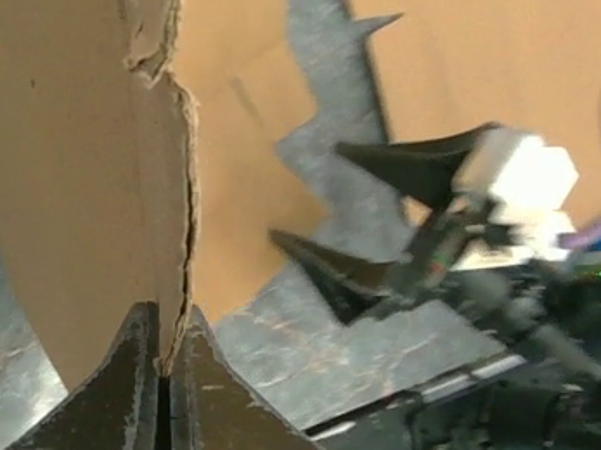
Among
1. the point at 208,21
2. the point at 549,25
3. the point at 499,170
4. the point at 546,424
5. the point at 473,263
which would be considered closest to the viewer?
the point at 499,170

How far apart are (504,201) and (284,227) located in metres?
0.21

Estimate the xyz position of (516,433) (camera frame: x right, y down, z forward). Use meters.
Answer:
(0.166, 0.164, 0.620)

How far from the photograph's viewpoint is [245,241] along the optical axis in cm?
53.1

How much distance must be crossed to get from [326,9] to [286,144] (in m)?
0.12

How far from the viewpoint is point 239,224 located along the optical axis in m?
0.53

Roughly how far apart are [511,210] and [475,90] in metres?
0.33

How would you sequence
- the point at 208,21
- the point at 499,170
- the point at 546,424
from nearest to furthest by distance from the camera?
the point at 499,170, the point at 208,21, the point at 546,424

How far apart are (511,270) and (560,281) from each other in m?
0.03

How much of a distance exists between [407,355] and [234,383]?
0.54 metres

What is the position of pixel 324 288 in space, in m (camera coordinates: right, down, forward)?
(0.014, 0.042, 0.503)

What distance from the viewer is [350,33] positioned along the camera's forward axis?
613 millimetres

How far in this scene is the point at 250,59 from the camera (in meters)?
0.55

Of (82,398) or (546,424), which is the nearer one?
(82,398)

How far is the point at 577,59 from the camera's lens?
31.31 inches

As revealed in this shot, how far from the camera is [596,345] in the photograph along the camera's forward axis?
42.3cm

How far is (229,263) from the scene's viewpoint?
20.48 inches

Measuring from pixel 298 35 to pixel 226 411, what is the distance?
519 mm

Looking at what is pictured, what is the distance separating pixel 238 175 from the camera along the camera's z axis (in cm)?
53.1

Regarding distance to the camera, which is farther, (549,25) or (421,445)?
(549,25)

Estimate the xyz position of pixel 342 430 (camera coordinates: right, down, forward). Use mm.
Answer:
(29, 154, 575)

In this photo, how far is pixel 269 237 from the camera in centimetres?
54.4

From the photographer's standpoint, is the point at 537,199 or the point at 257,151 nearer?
the point at 537,199
